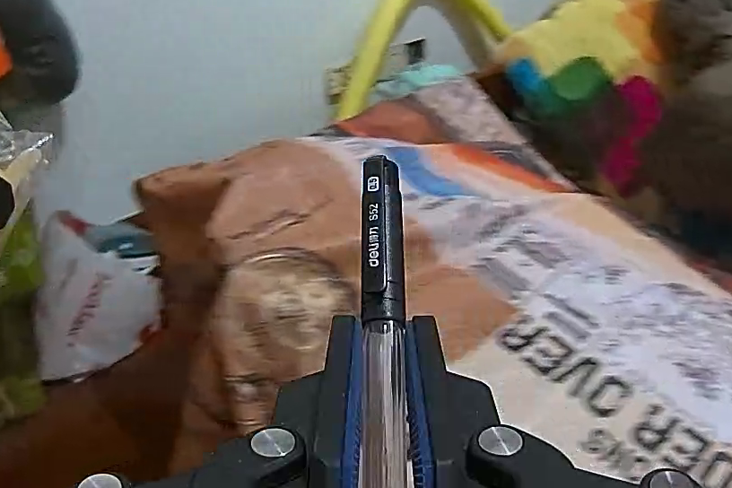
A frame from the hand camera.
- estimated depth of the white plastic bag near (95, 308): 94.5 centimetres.
